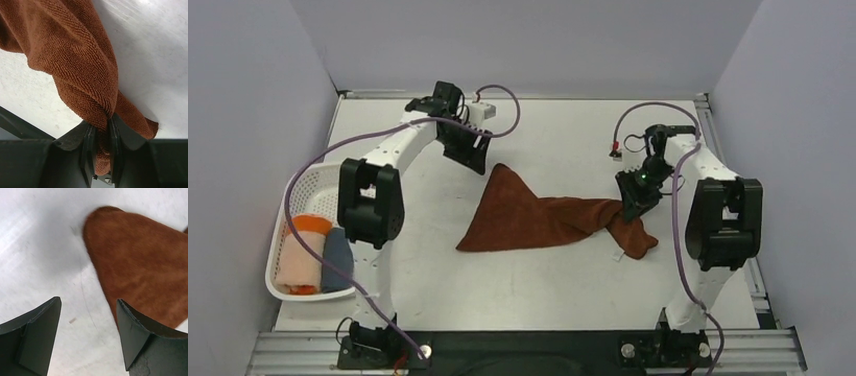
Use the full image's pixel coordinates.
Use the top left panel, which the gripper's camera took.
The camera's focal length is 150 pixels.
Compared with the jaws, the rust-brown towel at (77, 66) is off to the left.
